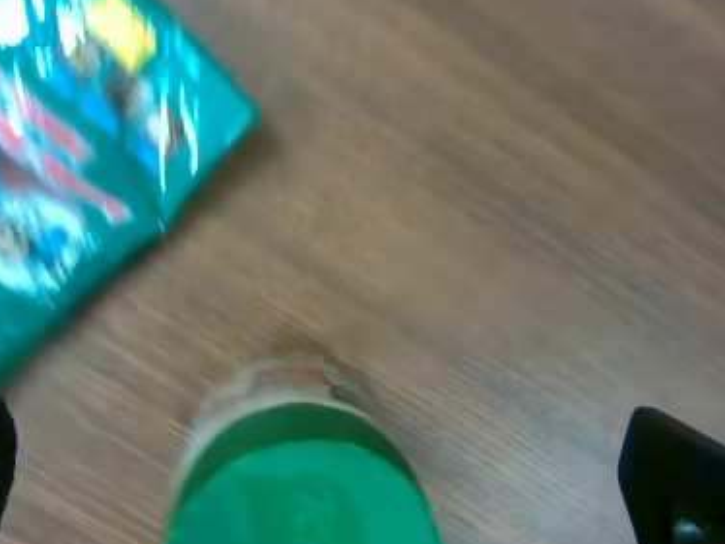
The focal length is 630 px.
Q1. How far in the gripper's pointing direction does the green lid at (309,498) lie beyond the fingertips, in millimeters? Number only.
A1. 31

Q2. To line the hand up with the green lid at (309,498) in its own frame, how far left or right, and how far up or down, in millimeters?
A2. left by 2, down by 49

